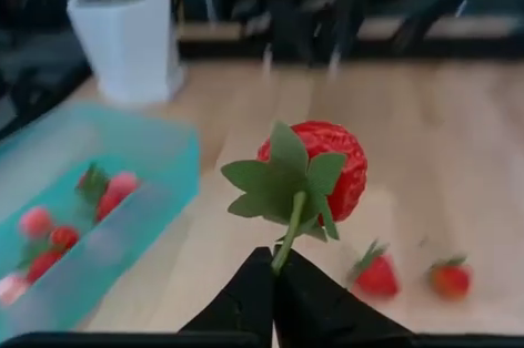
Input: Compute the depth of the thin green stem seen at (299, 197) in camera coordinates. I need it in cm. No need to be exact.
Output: Approx. 10cm
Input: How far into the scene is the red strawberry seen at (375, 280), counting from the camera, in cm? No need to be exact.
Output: Approx. 27cm
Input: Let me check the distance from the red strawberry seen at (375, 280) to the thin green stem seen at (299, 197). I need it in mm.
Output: Approx. 196mm
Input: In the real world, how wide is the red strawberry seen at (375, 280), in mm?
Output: Approx. 27mm
